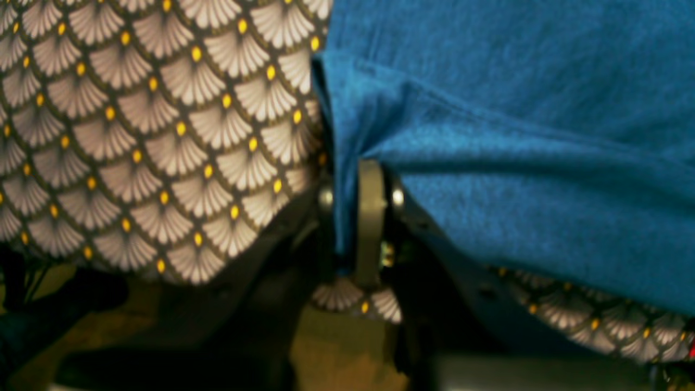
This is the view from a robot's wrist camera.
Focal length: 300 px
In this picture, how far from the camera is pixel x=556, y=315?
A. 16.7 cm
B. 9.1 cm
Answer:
A. 16.7 cm
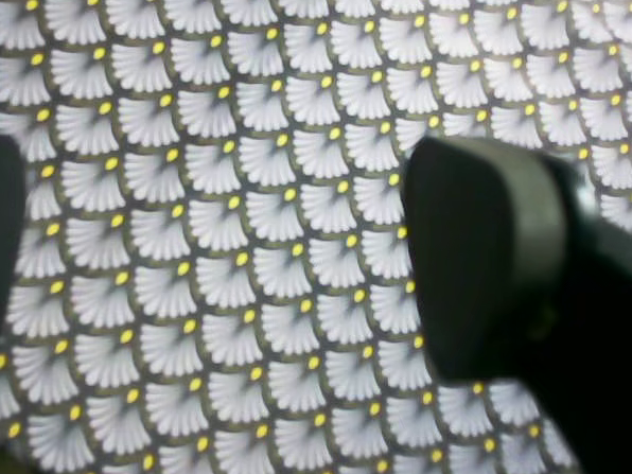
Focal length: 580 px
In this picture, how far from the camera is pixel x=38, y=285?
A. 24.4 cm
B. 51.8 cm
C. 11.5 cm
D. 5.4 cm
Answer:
A. 24.4 cm
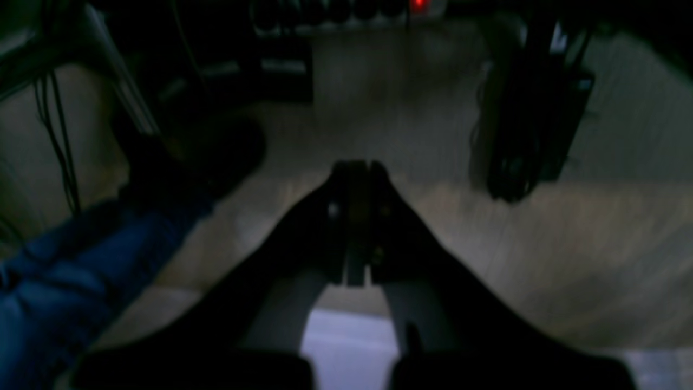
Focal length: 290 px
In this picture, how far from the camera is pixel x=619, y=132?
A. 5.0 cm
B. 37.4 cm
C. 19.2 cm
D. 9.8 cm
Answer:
B. 37.4 cm
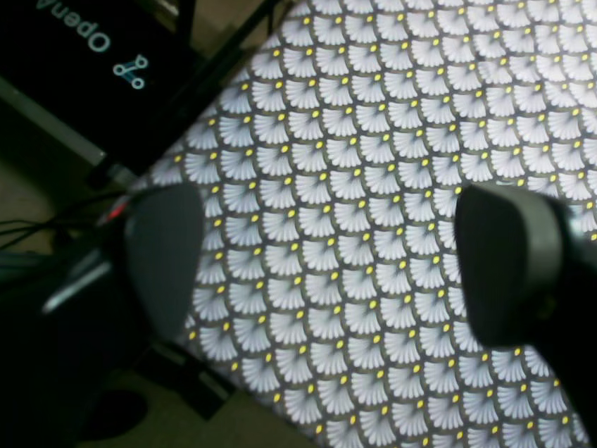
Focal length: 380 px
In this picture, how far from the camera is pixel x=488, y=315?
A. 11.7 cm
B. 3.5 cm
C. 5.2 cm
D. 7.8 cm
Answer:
D. 7.8 cm
